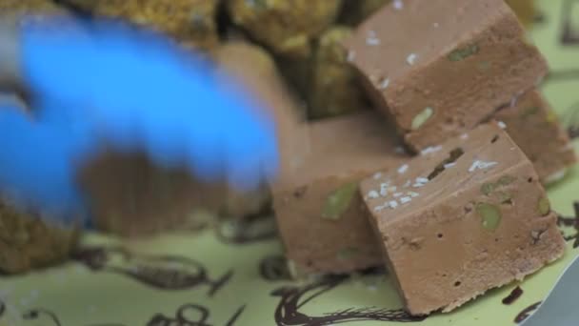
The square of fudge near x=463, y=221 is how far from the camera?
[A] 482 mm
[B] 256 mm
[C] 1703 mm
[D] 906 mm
[B]

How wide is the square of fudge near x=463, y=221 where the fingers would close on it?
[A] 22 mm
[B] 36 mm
[B]

